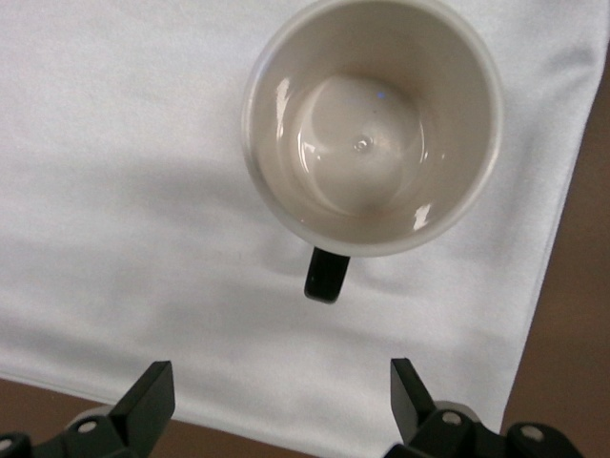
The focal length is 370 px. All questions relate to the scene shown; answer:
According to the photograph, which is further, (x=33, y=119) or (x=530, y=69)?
(x=33, y=119)

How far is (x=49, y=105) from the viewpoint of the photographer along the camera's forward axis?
22.8 cm

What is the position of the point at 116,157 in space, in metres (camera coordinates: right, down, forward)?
(-0.118, -0.045, 0.227)

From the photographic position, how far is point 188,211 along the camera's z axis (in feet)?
0.740

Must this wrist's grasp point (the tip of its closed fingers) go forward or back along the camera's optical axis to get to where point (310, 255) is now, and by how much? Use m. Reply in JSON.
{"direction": "forward", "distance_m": 0.054}

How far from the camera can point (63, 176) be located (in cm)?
23.3

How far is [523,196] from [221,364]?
203 millimetres

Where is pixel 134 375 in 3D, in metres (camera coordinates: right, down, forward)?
(-0.114, 0.095, 0.241)

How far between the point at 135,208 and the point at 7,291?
11.0cm

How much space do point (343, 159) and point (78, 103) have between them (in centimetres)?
16.7

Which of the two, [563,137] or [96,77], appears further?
[96,77]

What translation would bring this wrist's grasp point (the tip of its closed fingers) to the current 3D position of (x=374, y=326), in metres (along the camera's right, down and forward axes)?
(0.050, -0.003, 0.054)

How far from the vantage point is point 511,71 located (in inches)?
7.43

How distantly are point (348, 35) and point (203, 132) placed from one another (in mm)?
101

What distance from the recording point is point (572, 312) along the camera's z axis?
0.697 ft

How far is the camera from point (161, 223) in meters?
0.229

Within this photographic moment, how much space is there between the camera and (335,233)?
0.161 m

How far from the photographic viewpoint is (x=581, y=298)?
211 millimetres

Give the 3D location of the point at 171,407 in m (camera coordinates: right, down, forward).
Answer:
(-0.054, 0.070, 0.145)

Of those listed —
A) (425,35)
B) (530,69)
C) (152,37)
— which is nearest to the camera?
(425,35)

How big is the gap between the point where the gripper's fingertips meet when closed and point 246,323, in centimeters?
7.0

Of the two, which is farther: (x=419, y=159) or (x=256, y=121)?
(x=419, y=159)

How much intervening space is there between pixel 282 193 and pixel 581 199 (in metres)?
0.168

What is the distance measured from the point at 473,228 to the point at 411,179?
44 millimetres

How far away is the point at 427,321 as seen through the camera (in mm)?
213

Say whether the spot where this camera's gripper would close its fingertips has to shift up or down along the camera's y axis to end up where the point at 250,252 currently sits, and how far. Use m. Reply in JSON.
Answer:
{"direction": "up", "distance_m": 0.047}

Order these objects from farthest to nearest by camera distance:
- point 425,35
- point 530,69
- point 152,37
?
point 152,37, point 530,69, point 425,35
